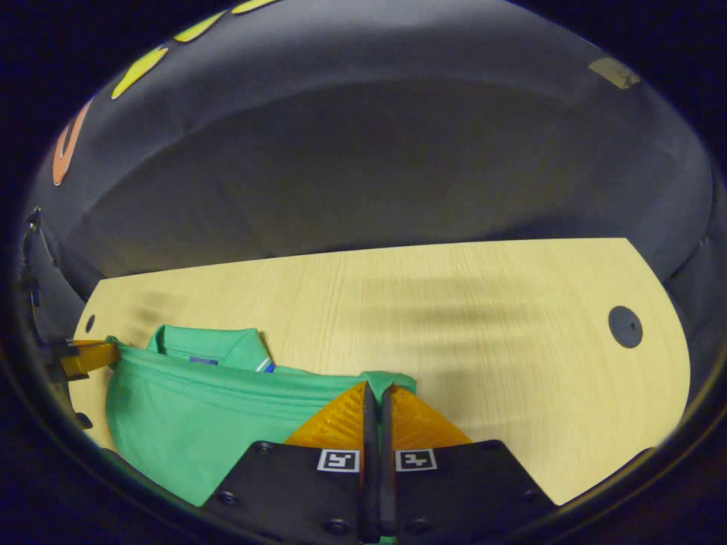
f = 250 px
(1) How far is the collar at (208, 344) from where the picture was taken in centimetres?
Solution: 18.4 centimeters
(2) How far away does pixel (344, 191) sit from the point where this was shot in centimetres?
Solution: 20.3 centimeters
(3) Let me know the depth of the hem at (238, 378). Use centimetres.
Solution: 15.3 centimeters
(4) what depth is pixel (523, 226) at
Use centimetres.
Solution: 22.3 centimeters
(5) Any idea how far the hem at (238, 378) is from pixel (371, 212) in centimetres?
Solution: 19.9 centimeters
